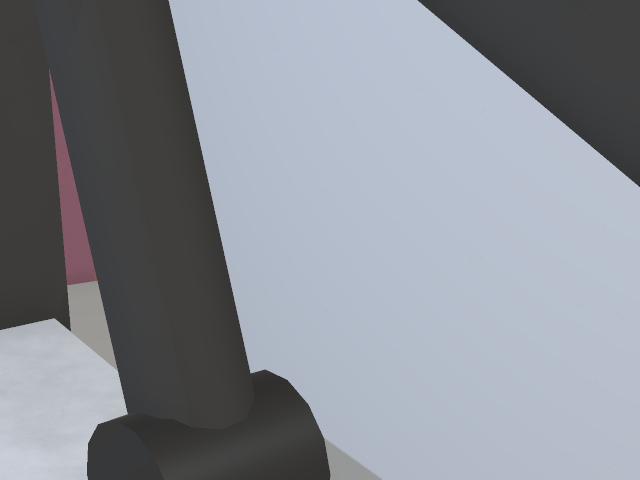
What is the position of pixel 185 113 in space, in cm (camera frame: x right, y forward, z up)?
(-5.1, 53.1, 4.8)

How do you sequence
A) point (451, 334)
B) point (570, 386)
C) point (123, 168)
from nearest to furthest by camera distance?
point (123, 168) < point (570, 386) < point (451, 334)

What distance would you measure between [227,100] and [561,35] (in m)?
0.682

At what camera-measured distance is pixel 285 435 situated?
1.766 ft

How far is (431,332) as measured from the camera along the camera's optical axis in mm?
805

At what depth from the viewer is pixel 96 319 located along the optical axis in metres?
3.078

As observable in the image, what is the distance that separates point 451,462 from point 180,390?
1.064ft

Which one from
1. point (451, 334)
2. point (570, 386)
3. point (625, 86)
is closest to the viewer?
point (625, 86)

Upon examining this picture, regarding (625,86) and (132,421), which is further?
(132,421)

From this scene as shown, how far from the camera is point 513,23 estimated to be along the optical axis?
0.318m

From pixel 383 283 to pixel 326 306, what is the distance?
76mm

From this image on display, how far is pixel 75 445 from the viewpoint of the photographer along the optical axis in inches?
32.69

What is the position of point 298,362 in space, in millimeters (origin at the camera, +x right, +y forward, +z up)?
(-15, 955, -84)

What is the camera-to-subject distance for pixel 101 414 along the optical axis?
87.1 centimetres

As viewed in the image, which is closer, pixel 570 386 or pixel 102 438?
pixel 102 438

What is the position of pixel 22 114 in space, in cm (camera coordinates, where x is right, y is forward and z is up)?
(-20.8, 97.7, 8.8)

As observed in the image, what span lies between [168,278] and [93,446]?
3.05 inches

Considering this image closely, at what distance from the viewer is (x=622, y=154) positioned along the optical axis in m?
0.303

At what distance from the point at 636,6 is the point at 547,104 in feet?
0.119

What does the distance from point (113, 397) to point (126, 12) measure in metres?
0.426

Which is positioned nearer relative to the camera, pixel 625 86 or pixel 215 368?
pixel 625 86

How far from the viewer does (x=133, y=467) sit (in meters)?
0.522

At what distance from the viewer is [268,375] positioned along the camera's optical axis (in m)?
0.562
